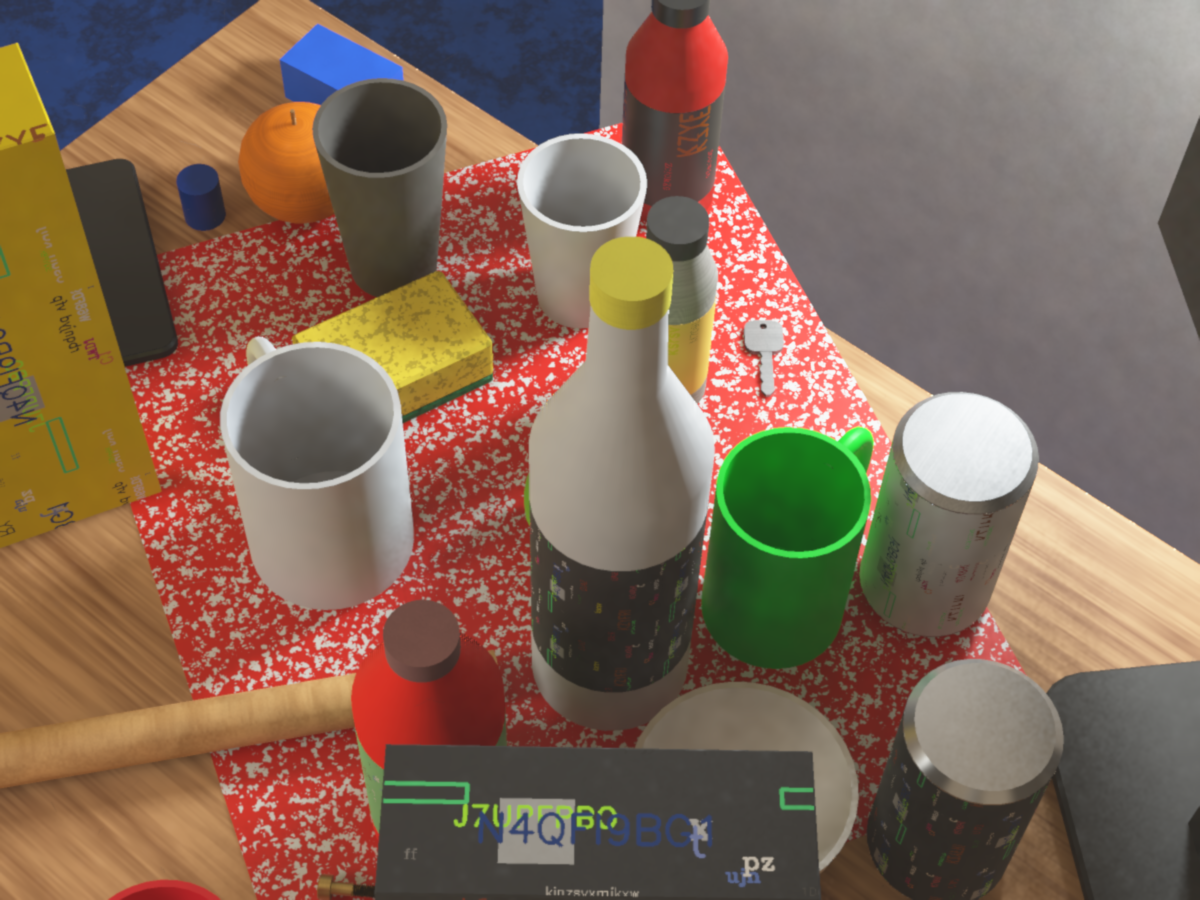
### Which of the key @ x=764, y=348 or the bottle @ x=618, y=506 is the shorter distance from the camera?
The bottle.

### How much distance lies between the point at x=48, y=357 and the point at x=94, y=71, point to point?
1261mm.

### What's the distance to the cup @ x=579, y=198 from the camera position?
1063mm.

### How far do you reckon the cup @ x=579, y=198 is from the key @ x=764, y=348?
128mm.

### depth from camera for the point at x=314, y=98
1152mm.

